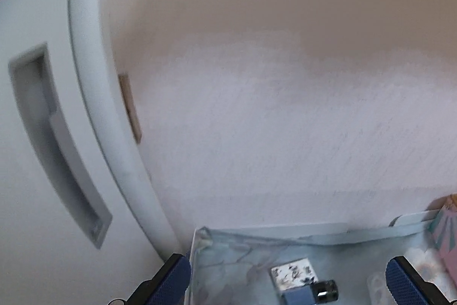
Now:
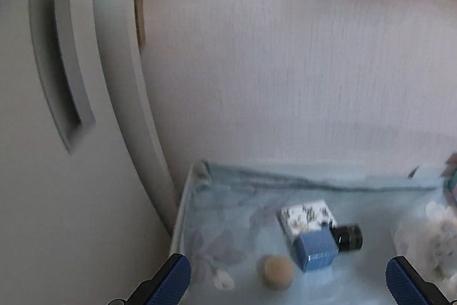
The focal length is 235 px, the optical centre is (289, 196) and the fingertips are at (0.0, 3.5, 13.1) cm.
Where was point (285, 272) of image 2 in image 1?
out of view
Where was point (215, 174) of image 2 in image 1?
[215, 237]
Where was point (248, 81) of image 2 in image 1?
[236, 165]
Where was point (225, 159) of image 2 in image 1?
[222, 225]
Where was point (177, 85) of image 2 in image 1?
[174, 171]
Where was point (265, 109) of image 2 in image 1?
[253, 185]
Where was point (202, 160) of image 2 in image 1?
[203, 227]
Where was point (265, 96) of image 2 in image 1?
[252, 176]
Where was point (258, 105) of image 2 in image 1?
[246, 183]
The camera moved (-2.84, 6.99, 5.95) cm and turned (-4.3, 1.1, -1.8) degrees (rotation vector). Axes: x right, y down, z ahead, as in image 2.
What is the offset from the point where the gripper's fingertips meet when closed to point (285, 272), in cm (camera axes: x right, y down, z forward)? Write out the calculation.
In image 1: out of view, so can't triangulate
Estimated depth ≈ 24.7 cm
Right of the camera ≈ -0.3 cm
Down from the camera ≈ 8.3 cm
From the fingertips = (right, down, depth) - fingertips = (-0.3, 8.3, 24.7) - (0.0, 3.5, 13.1) = (-0.3, 4.8, 11.6) cm
Would the fingertips close on that exact spot? no
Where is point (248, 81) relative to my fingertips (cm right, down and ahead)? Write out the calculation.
In image 1: (236, 165)
Lens distortion: too large to triangulate
Estimated depth ≈ 25.8 cm
Right of the camera ≈ -5.0 cm
Down from the camera ≈ -13.9 cm
From the fingertips = (right, down, depth) - fingertips = (-5.0, -13.9, 25.8) - (0.0, 3.5, 13.1) = (-5.0, -17.4, 12.7) cm
Would the fingertips close on that exact spot? no
